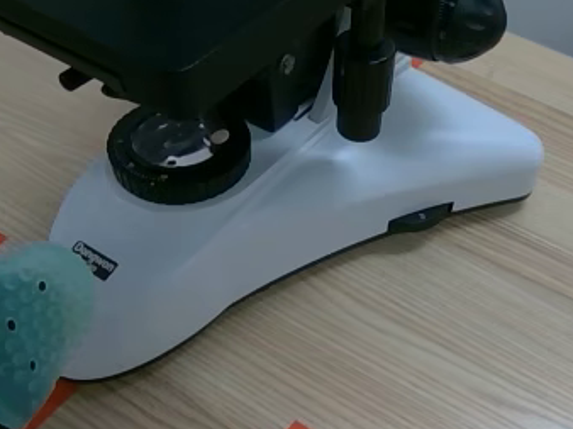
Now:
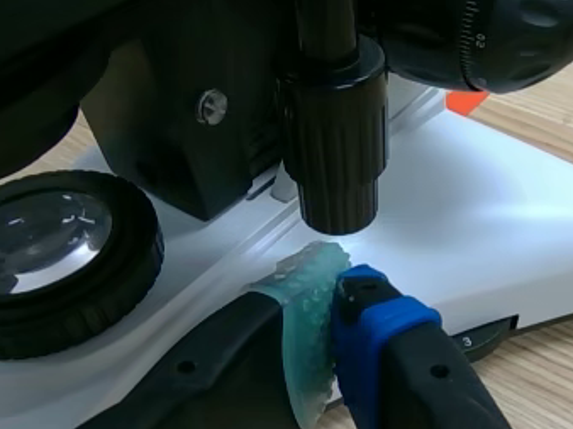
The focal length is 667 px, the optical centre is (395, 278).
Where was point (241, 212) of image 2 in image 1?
[291, 128]
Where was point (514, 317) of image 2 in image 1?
[450, 204]
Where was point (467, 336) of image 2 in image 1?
[422, 213]
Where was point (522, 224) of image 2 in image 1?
[458, 145]
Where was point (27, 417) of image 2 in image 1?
[186, 237]
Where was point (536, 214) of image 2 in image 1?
[467, 139]
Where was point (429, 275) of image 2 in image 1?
[402, 173]
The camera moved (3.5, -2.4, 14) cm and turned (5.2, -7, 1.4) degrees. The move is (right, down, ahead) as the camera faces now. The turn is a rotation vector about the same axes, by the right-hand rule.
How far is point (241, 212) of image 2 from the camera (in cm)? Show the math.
Match in image 1: (291, 128)
Lens distortion: small
Corrected for the turn = (291, 128) rotated by (-5.2, 7, -1.4) degrees = (372, 193)
Parallax in x = 372 - 241 = 131 px
Pixels from centre = 372 - 395 = -23 px
Depth = (focal length * move right - pixels from centre * move ahead) / parallax = (667 * 3.5 - (-23) * 14) / 131 = (2334.5 - (-322)) / 131 = 2656.5 / 131 = 20.3 cm
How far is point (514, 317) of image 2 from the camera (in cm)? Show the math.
Match in image 1: (450, 204)
Lens distortion: small
Corrected for the turn = (450, 204) rotated by (-5.2, 7, -1.4) degrees = (532, 262)
Parallax in y = 262 - 317 = -55 px
Pixels from centre = 262 - 278 = -16 px
Depth = (focal length * move down - pixels from centre * move ahead) / parallax = (667 * (-2.4) - (-16) * 14) / (-55) = (-1600.8 - (-224)) / (-55) = -1376.8 / (-55) = 25.0 cm
